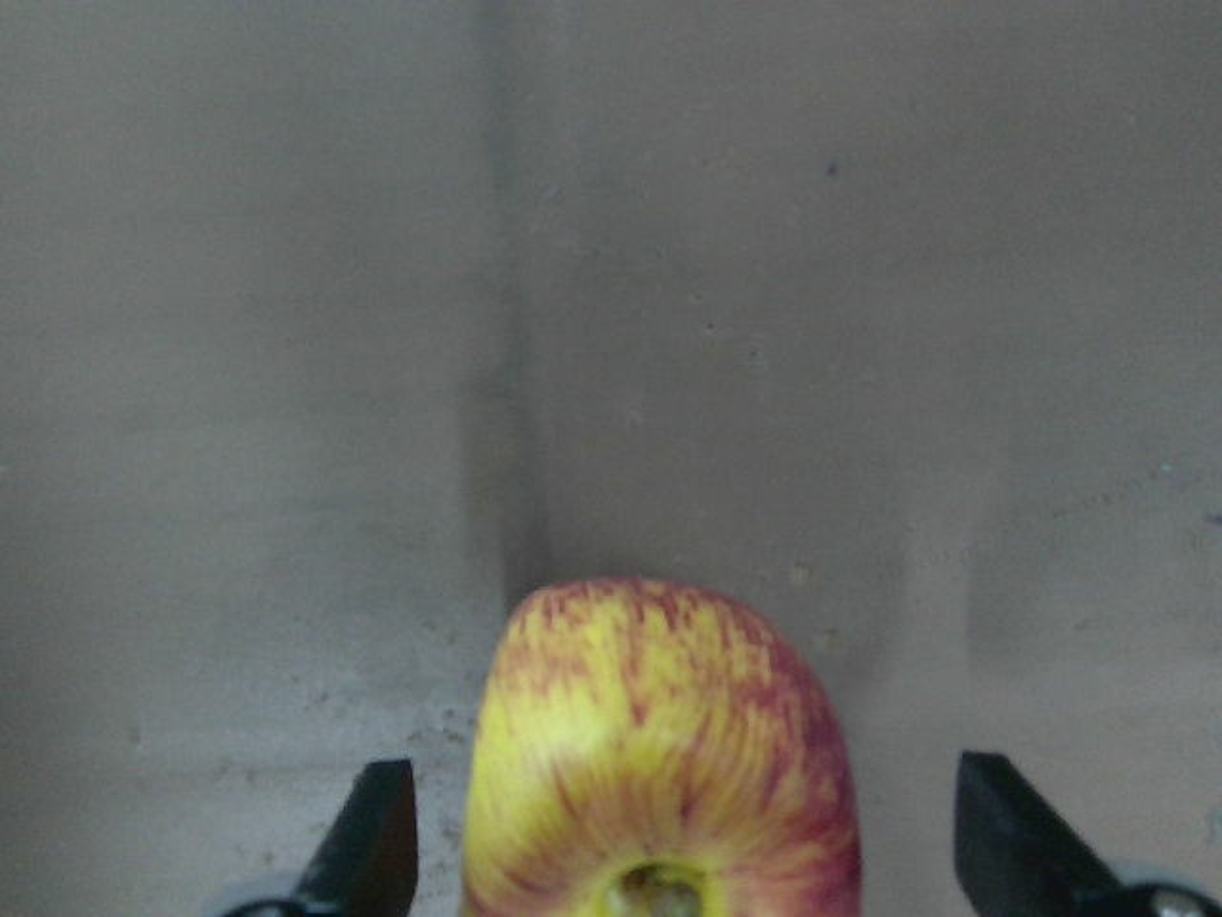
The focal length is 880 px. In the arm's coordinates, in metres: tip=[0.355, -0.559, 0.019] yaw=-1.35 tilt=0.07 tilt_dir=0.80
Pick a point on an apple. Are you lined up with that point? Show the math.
Apple: at (659, 759)
Going straight down, the gripper lands at: (679, 753)
Error right in the picture ≈ -0.004 m
Error up in the picture ≈ 0.023 m
Picture right, in the arm's axes = (cos(yaw), sin(yaw)) = (cos(-1.35), sin(-1.35)) = (0.219, -0.976)
Picture up, in the arm's axes = (-sin(yaw), cos(yaw)) = (0.976, 0.219)
Move = error right × picture right + error up × picture up = -0.004 × (0.219, -0.976) + 0.023 × (0.976, 0.219) = (0.022, 0.009) m
New position = tip + move = (0.355, -0.559) + (0.022, 0.009) = (0.377, -0.550) m
Length of the move = √(0.022² + 0.009²) = 0.024 m
Lined up (within 0.02 m)? 0.024 ≥ 0.02, so no
